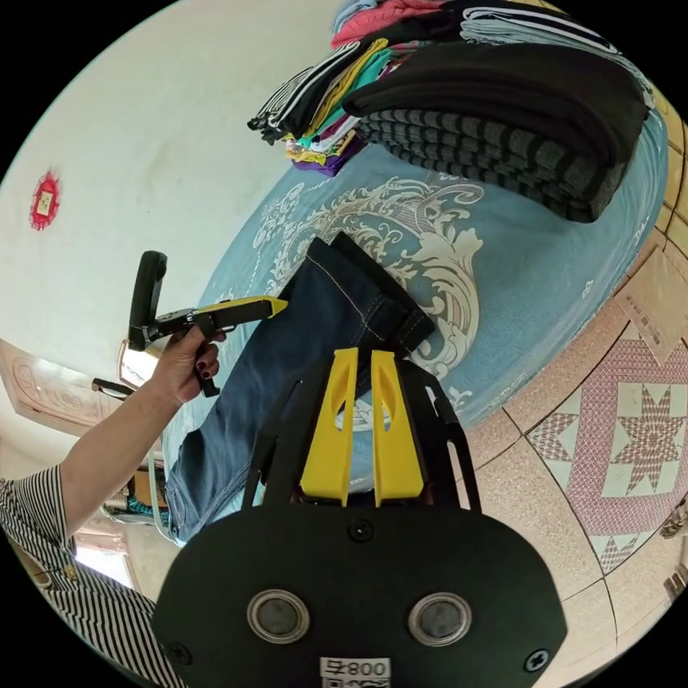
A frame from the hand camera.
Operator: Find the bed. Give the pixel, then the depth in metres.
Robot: (x=519, y=264), 0.149 m
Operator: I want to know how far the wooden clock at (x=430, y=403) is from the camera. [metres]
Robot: Wooden clock not visible.
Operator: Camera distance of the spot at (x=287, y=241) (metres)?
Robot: 0.467
